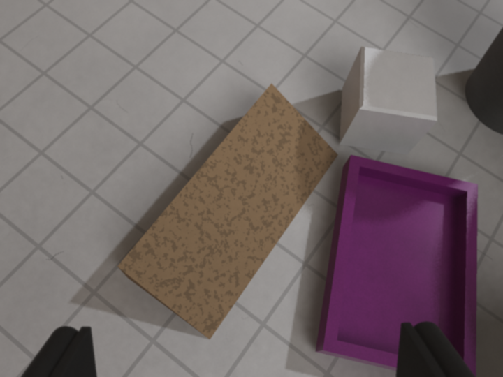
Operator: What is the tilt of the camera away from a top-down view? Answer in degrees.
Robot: 23 deg
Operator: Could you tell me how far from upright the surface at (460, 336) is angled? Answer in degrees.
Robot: 1 deg
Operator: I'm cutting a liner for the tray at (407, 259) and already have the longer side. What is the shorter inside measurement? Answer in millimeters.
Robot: 55 millimetres
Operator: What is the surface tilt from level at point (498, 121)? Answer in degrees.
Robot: 84 deg
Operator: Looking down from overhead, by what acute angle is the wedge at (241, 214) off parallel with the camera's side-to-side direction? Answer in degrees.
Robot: 55 deg
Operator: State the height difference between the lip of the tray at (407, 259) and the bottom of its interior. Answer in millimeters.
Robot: 9 millimetres
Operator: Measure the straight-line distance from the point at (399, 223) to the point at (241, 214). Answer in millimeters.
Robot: 80 millimetres
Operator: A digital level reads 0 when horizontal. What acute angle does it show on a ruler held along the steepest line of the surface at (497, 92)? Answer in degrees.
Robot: 84 deg
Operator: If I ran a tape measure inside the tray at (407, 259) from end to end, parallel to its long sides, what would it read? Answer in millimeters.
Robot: 84 millimetres
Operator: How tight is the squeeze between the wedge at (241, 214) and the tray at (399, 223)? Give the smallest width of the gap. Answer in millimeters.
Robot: 6 millimetres
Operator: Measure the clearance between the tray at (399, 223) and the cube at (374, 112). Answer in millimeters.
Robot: 13 millimetres
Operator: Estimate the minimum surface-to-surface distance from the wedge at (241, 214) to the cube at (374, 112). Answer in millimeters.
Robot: 5 millimetres
